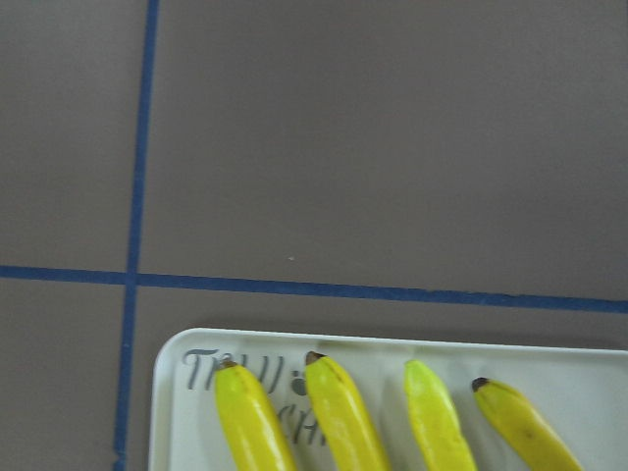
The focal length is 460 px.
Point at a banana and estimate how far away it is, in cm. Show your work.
Location: (508, 411)
Endpoints: (508, 442), (540, 414)
Apparent span = √((540 − 508)² + (442 − 414)²) = 43 px
Actual span ≈ 2.9 cm
Distance from the camera = focal length × actual span / apparent span = 460 × 2.9 / 43 = 31.0 cm
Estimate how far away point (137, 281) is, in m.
0.367
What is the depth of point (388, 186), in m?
0.367
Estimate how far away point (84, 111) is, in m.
0.384
